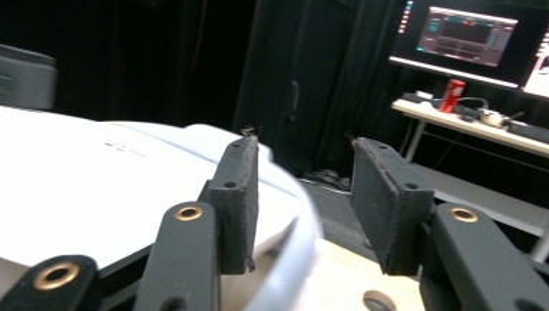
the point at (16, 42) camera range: 1.0 m
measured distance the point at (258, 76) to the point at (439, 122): 0.8 m
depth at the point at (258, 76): 1.5 m
